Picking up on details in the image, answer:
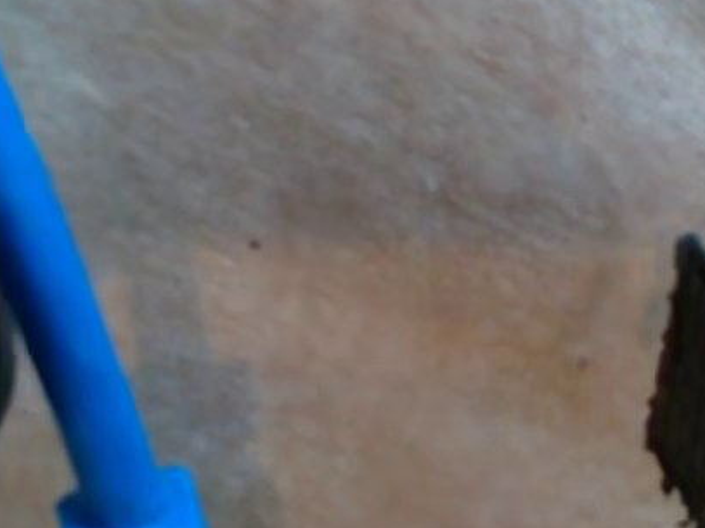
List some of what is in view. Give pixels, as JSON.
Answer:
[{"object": "cable", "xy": [11, 205]}]

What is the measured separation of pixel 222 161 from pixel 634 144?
0.129 feet

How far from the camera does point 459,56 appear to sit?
97mm

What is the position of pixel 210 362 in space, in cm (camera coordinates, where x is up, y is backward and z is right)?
(-1.0, -10.5, -1.4)

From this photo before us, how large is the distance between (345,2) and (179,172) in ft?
0.07

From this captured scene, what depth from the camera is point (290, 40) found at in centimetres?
9.6

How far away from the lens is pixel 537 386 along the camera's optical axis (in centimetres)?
10.8

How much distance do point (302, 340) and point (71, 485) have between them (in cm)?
2.7

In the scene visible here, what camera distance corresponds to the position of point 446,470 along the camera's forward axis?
110mm

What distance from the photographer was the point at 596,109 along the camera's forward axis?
10.0cm

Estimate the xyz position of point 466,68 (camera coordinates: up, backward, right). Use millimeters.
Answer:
(18, -98, 11)

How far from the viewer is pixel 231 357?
0.344ft

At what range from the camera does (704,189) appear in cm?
10.3

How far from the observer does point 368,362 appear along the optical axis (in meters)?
0.11

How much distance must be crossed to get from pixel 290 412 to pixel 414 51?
0.125 feet
